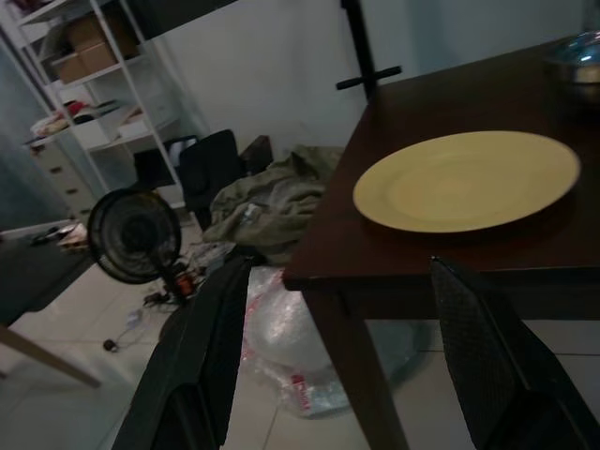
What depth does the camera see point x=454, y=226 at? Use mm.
Approx. 346 mm.

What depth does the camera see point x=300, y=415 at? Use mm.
Approx. 1010 mm.

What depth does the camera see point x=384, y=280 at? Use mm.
Approx. 344 mm.

